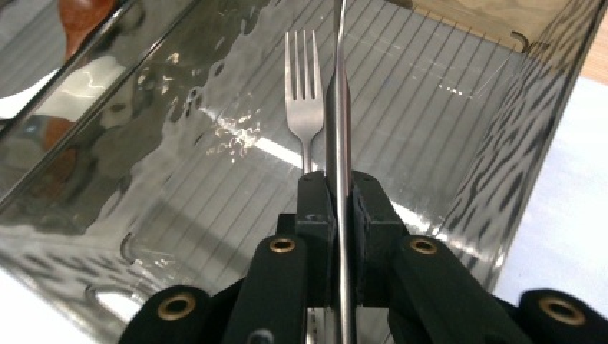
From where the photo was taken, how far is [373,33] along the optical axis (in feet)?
0.706

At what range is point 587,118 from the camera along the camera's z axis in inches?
7.20

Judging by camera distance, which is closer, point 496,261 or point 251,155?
point 496,261

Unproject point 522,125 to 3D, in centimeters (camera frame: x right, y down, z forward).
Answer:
(9.6, -2.0, 13.6)

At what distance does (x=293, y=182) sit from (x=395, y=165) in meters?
0.061

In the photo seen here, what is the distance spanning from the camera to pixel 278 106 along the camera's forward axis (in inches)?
7.87

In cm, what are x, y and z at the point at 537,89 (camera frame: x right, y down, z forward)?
(10.9, -3.8, 14.4)

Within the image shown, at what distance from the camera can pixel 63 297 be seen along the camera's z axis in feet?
0.330

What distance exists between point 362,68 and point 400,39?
3.6 centimetres

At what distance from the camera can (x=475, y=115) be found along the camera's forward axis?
0.632 ft

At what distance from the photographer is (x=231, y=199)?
0.183m

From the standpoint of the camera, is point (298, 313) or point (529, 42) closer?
point (298, 313)

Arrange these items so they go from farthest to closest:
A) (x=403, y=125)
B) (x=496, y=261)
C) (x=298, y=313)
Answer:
1. (x=403, y=125)
2. (x=496, y=261)
3. (x=298, y=313)

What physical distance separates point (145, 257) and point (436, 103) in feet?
0.648

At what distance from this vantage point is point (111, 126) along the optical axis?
0.431 ft

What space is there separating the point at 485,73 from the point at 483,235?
0.133 m

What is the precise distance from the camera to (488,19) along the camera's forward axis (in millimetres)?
205

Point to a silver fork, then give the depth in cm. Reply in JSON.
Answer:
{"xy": [309, 79], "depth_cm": 19.7}
